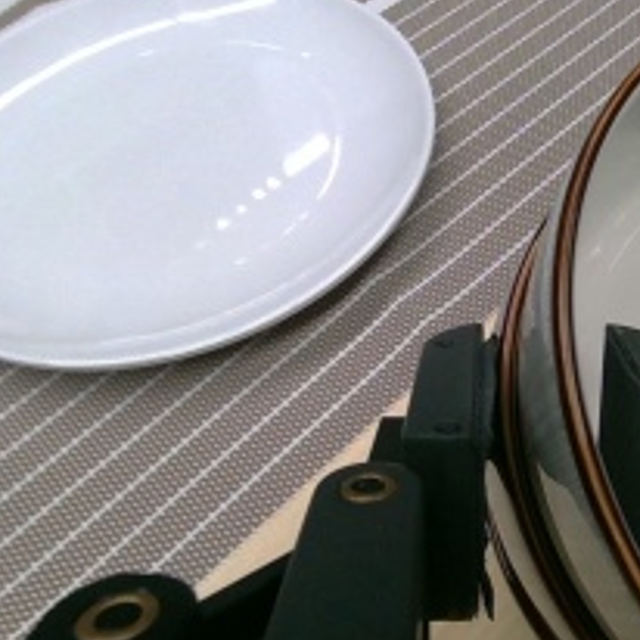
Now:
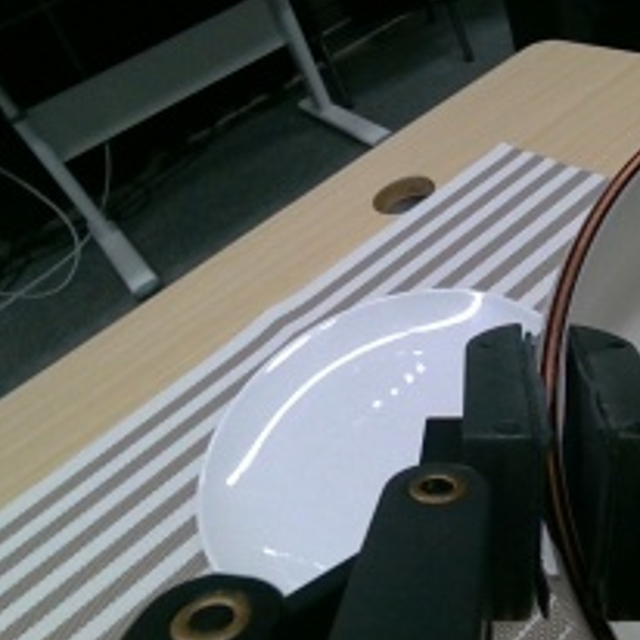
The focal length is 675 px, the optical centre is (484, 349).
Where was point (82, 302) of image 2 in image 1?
out of view
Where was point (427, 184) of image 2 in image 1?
out of view
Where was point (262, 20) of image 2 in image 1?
out of view
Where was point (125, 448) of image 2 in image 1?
out of view
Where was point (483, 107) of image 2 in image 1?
out of view
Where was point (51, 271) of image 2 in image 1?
out of view
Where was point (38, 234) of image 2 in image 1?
out of view
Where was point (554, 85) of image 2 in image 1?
out of view
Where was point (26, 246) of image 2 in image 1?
out of view
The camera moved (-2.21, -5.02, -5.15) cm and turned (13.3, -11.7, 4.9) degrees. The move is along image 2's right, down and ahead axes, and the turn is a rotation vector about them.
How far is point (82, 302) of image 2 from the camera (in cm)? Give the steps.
Same point in image 1: out of view, so can't triangulate
Estimated depth ≈ 175.9 cm
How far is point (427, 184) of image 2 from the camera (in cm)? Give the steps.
Same point in image 1: out of view, so can't triangulate
Estimated depth ≈ 52.9 cm
